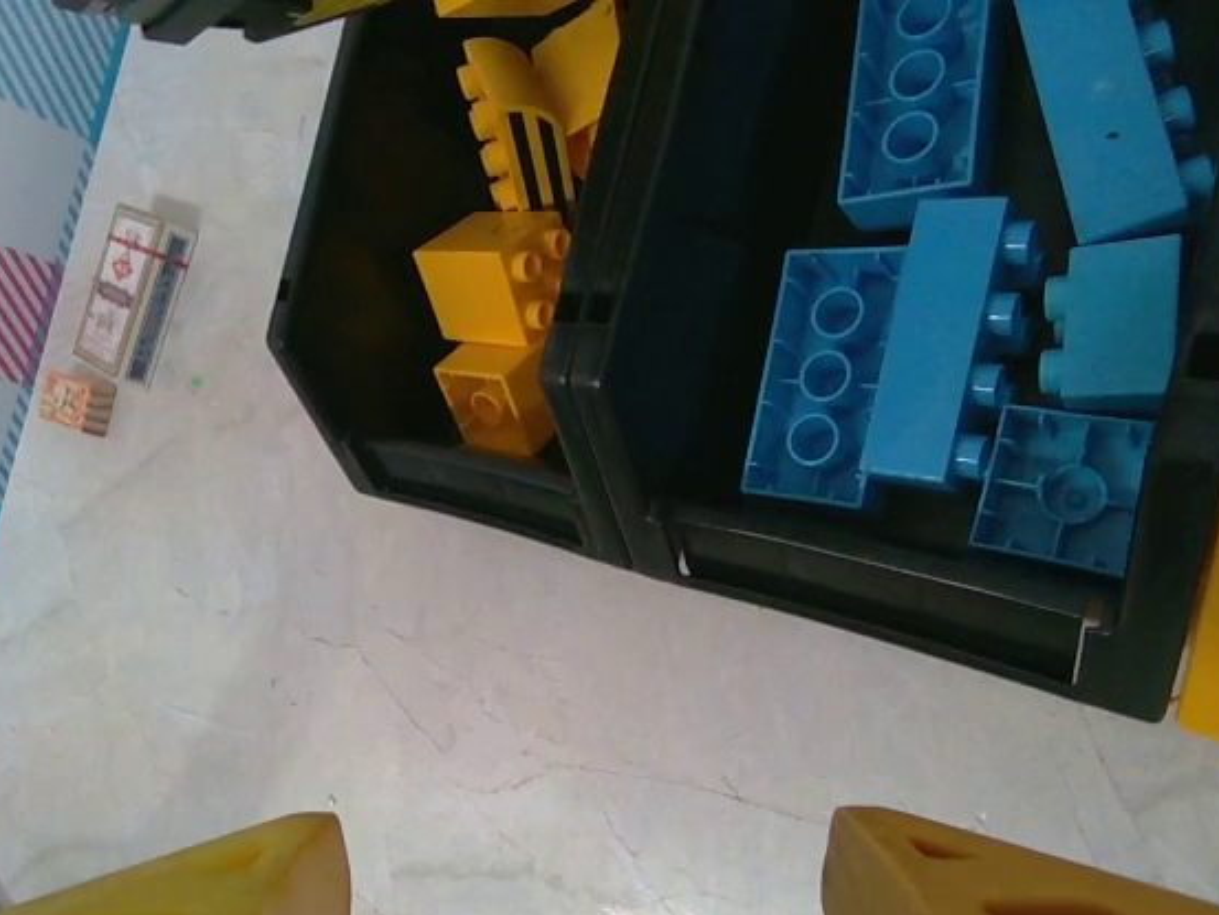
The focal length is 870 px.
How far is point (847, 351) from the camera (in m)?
0.21
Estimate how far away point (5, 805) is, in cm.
50.3
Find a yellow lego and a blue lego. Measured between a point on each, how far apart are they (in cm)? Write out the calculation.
Yellow lego: at (494, 270), depth ≈ 26.3 cm
Blue lego: at (1120, 122), depth ≈ 17.3 cm
Gap in the image plane ≈ 13.4 cm
Depth gap = 26.3 - 17.3 = 9.0 cm
Straight-line distance = sqrt(gap in the image plane^2 + depth gap^2) = sqrt(13.4^2 + 9.0^2) = 16.1 cm
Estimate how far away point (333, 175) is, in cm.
26.2
